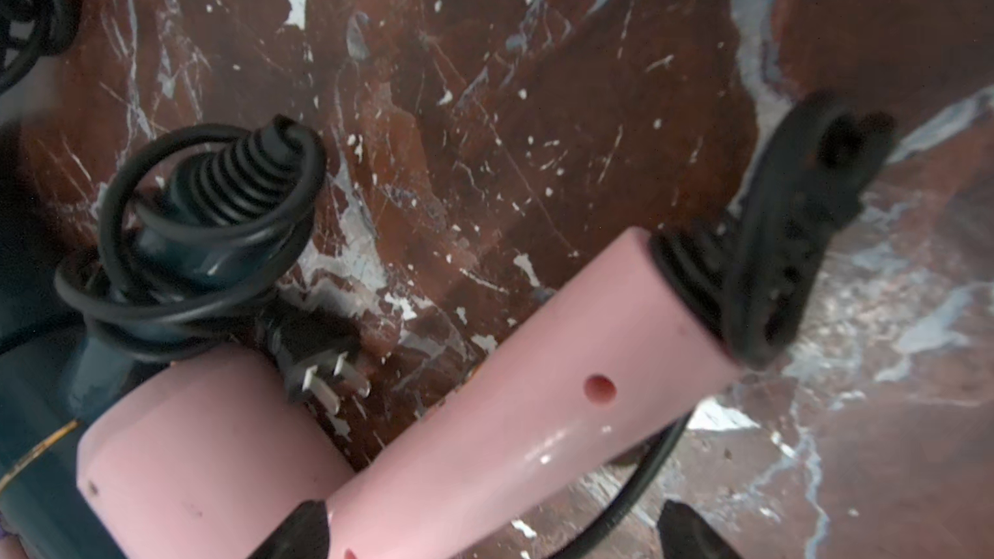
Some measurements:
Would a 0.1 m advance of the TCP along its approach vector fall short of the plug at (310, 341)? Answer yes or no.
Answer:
no
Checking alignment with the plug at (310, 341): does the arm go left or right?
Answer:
left
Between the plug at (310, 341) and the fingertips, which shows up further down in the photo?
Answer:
the fingertips
